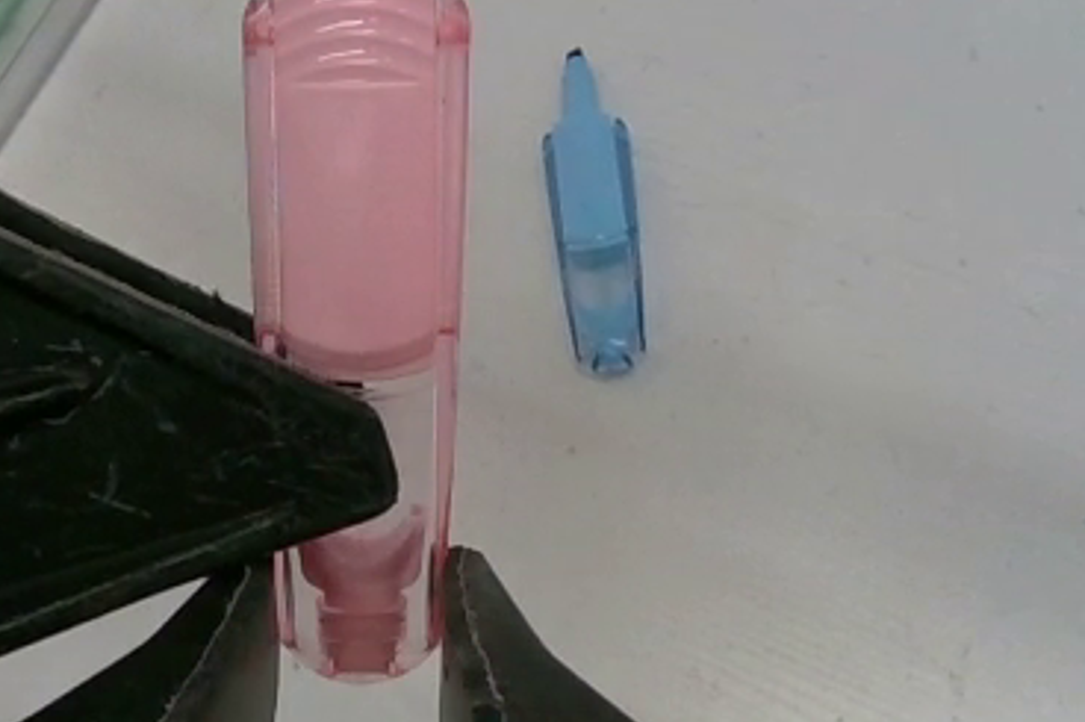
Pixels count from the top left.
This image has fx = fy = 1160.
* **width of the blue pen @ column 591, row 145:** 2.4 cm.
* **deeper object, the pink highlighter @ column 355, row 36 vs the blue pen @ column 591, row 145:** The blue pen.
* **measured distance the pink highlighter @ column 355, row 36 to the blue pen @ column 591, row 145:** 23.7 cm.
